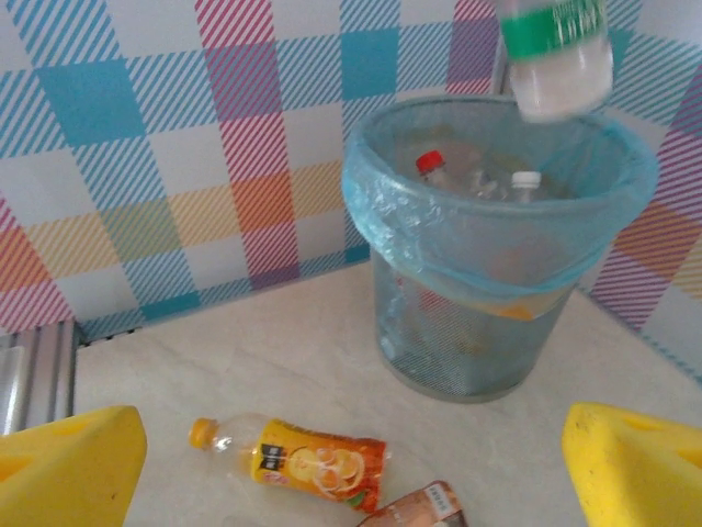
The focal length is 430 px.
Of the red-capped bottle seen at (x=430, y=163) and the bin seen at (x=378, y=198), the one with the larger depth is the red-capped bottle.
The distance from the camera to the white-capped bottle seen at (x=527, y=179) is 50.0 centimeters.
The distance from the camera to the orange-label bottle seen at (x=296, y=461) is 40.3 centimeters.
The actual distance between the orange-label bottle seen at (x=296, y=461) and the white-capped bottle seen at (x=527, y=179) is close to 39.5 centimeters.
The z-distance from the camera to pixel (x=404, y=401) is 51.4 centimeters.
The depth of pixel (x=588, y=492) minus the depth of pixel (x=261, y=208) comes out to -56.9 centimeters.
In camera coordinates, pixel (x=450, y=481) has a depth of 44.0 centimeters.
